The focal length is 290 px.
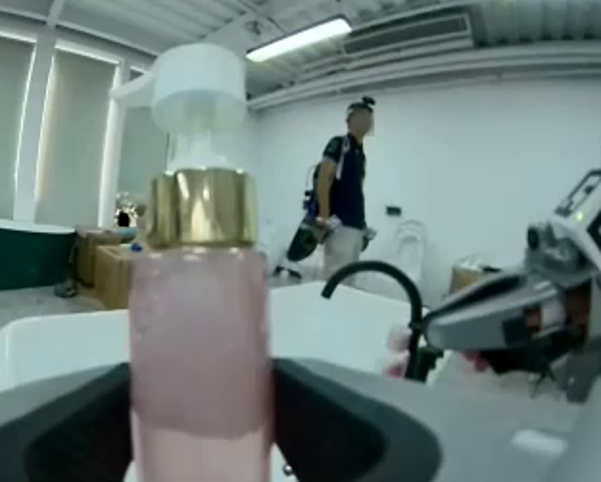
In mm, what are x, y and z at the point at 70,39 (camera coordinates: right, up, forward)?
(-2132, 2080, 1856)

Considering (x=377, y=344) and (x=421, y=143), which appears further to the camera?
(x=421, y=143)

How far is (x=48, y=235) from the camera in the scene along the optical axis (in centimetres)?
169.0

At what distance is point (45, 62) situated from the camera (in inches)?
67.52

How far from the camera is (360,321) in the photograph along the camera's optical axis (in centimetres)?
135.5

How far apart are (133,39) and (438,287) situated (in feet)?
13.195

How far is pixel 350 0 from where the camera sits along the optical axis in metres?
2.137

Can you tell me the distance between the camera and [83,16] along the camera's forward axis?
1.746 metres

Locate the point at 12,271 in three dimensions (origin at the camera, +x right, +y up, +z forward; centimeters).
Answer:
(-214.3, -29.4, 148.0)

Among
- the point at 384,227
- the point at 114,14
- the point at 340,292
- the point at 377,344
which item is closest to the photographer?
the point at 377,344

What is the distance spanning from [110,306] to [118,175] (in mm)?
1699

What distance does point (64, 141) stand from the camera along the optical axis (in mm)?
2110

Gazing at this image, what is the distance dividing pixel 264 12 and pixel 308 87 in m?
1.185

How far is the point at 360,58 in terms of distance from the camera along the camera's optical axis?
9.203 ft

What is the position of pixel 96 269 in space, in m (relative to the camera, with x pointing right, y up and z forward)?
(-1.551, -0.257, 1.869)

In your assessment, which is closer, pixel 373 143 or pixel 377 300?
pixel 377 300

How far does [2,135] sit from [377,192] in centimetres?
392.0

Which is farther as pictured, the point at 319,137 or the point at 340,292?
the point at 319,137

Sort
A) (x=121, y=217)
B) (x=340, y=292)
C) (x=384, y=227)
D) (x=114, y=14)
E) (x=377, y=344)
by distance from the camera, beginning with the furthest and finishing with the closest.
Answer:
(x=384, y=227) → (x=121, y=217) → (x=114, y=14) → (x=340, y=292) → (x=377, y=344)

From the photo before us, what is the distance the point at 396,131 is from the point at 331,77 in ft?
3.034

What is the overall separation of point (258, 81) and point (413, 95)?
2013mm

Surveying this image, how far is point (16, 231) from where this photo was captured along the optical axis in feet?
4.681

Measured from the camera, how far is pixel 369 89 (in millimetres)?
3273
